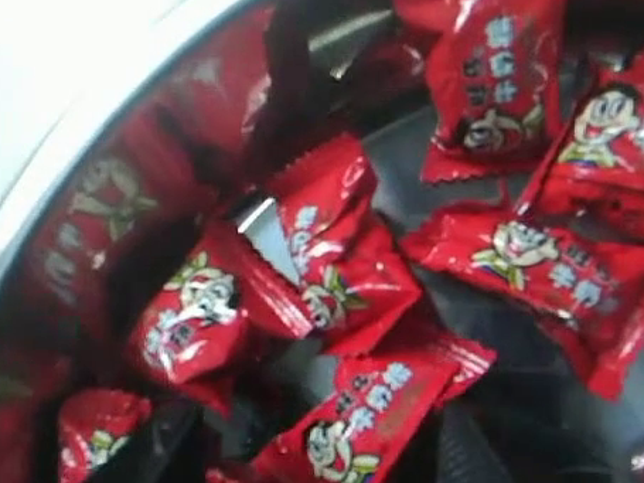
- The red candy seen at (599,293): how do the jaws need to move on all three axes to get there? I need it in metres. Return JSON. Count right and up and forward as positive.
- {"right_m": 0.045, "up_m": 0.027, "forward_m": 0.004}
